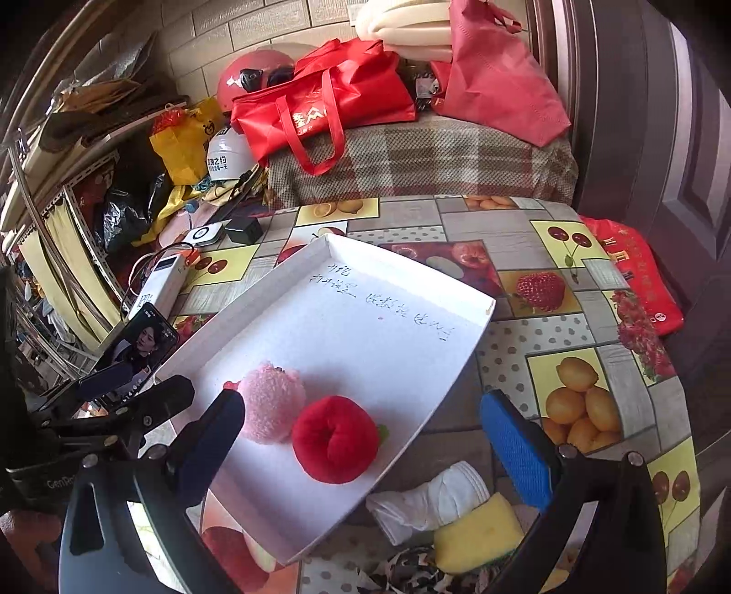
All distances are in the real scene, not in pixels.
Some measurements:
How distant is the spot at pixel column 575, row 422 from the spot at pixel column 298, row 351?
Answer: 30.2 centimetres
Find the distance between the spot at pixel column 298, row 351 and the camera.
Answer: 30.2 centimetres
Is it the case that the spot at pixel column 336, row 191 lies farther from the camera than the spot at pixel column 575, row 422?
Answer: yes
